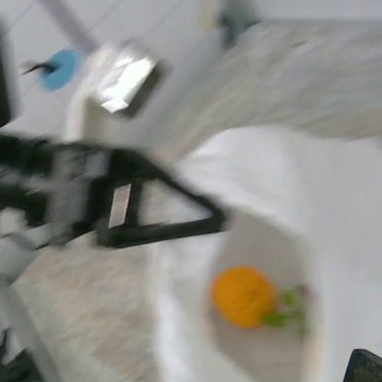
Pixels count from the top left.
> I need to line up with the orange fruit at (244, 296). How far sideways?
9.9 centimetres to the right
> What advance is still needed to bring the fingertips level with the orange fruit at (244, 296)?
27.3 centimetres
